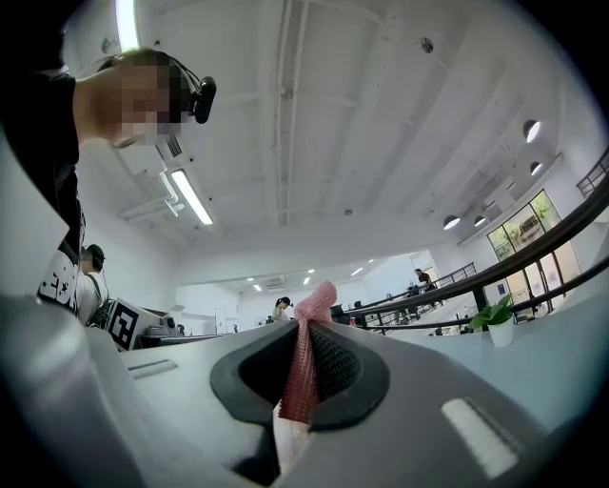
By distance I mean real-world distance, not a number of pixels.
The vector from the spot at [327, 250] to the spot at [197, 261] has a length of 3.47 m.
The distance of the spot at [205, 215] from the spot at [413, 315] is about 5.77 m.
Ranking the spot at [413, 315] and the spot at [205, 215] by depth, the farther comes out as the spot at [413, 315].
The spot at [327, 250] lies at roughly 3.83 m from the camera.
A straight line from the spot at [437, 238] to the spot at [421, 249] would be 1.25 m long.
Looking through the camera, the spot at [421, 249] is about 4.43 m away.
